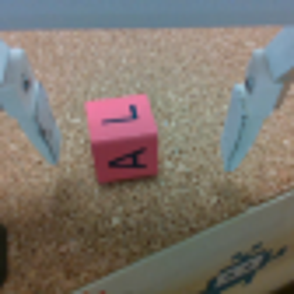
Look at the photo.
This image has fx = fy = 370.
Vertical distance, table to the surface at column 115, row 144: 3.0 cm.
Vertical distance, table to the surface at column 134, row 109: 3.4 cm.
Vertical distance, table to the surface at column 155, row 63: 0.0 cm.
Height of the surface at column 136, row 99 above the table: 3.4 cm.
